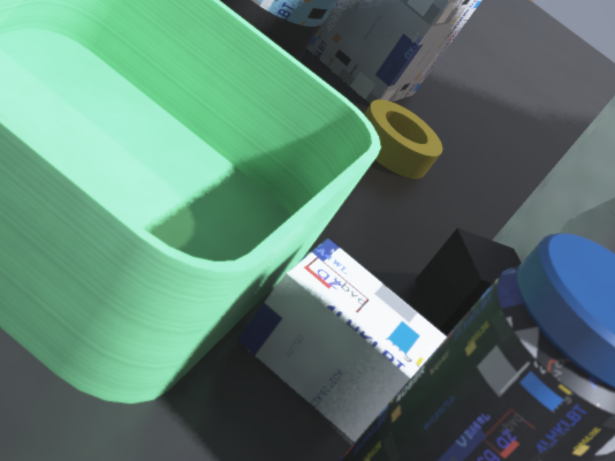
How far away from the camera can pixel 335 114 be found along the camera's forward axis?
49.6 centimetres

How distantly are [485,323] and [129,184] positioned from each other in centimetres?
20.6

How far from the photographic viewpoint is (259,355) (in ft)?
1.392

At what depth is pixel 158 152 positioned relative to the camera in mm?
497

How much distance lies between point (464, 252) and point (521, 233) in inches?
1.78

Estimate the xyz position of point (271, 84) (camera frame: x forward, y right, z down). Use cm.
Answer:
(50.4, -1.8, -7.2)

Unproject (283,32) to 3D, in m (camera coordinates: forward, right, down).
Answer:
(0.618, -0.014, -0.120)

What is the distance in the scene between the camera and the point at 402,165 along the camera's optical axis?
0.629m

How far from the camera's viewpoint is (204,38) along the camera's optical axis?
50.8 cm

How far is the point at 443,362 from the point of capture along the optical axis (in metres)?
0.330

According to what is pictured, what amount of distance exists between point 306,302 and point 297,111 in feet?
0.427

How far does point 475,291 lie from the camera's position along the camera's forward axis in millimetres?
503

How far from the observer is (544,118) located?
2.861ft

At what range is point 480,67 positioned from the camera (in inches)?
34.81

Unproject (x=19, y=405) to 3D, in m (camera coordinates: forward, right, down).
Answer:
(0.340, -0.096, 0.058)
